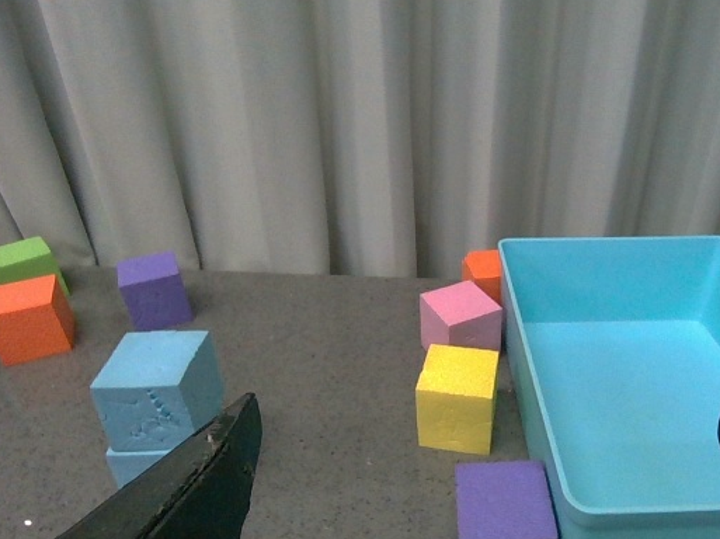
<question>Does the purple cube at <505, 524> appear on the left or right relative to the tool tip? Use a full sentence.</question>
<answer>The purple cube at <505, 524> is positioned to the gripper's right.</answer>
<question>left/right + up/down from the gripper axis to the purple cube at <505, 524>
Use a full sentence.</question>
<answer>To center the purple cube at <505, 524> on the tool axis, the gripper moves 0.035 m to the right and 0.220 m down.</answer>
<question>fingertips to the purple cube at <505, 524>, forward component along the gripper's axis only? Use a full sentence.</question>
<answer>To be level with the purple cube at <505, 524>, the gripper must still advance 0.139 m.</answer>
